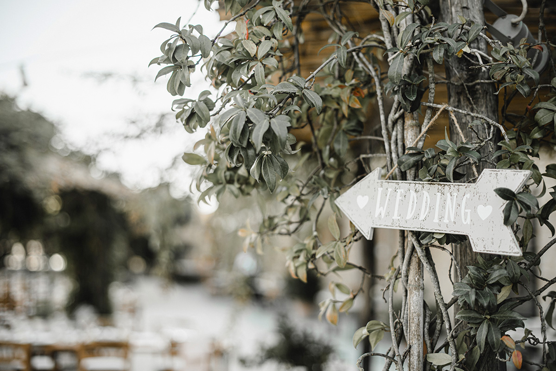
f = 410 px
Operator: I'd like the distance from the camera to the vine stem located at (470, 114). Report lengths in centimetres. Answer in a sentence.
Robot: The range from the camera to the vine stem located at (470, 114) is 87.5 cm.
Operator: The elongated leaf located at (269, 173) is how far from the green leaf located at (238, 130) (centimetres)? Answer in a sentence.
Robot: The real-world distance between the green leaf located at (238, 130) and the elongated leaf located at (269, 173) is approximately 12.5 cm.
Operator: From the camera's point of view, how much farther is the spot at pixel (179, 63) than the green leaf located at (238, 130) (centimetres)? Answer in a sentence.
Robot: The distance from the camera to the spot at pixel (179, 63) exceeds that to the green leaf located at (238, 130) by 17.4 cm.
